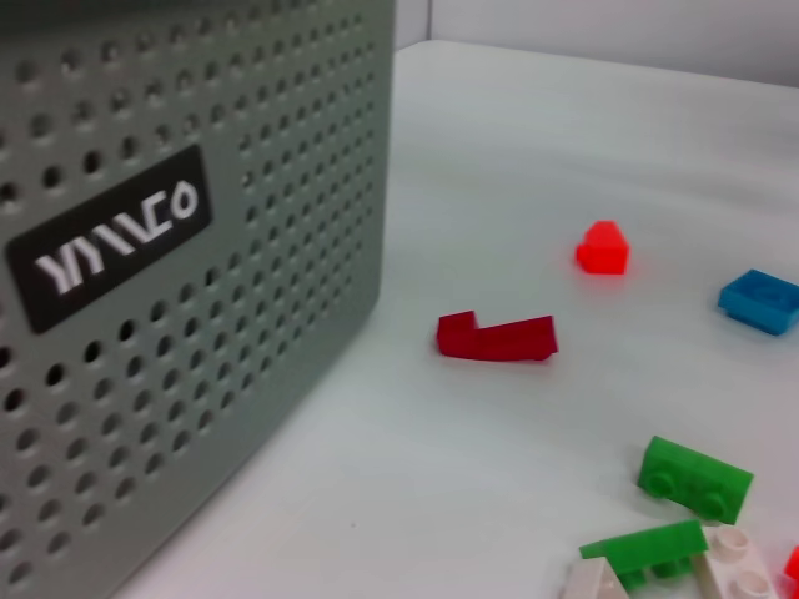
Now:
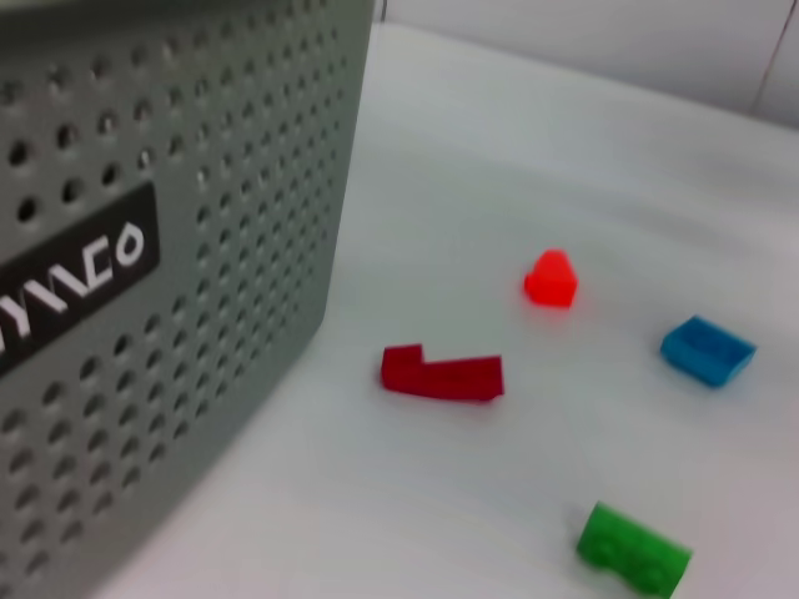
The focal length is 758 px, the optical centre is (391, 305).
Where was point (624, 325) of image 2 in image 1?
[680, 285]
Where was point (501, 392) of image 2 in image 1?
[555, 350]
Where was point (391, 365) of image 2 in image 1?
[445, 331]
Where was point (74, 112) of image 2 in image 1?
[125, 79]
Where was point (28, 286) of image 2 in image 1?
[98, 229]
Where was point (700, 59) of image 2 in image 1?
[753, 35]
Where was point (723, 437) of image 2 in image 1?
[784, 378]
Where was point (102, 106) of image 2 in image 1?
[149, 75]
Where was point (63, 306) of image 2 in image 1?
[130, 250]
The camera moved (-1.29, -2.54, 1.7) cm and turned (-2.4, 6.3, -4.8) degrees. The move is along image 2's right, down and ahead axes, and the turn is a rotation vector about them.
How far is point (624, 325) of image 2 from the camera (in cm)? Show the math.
Match in image 1: (680, 285)
Lens distortion: small
Without the rotation = (680, 285) rotated by (2.4, -6.3, 4.8) degrees = (590, 274)
Shift in y = 274 - 325 = -51 px
Pixels from centre = 274 - 305 = -31 px
Depth = (focal length * move down - pixels from centre * move ahead) / shift = (758 * (-2.54) - (-31) * 1.7) / (-51) = (-1925.32 - (-52.7)) / (-51) = -1872.62 / (-51) = 36.7 cm
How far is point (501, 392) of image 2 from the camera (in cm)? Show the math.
Match in image 1: (555, 350)
Lens distortion: small
Without the rotation = (555, 350) rotated by (2.4, -6.3, 4.8) degrees = (466, 328)
Shift in y = 328 - 392 = -64 px
Pixels from centre = 328 - 305 = 23 px
Depth = (focal length * move down - pixels from centre * move ahead) / shift = (758 * (-2.54) - 23 * 1.7) / (-64) = (-1925.32 - 39.1) / (-64) = -1964.42 / (-64) = 30.7 cm
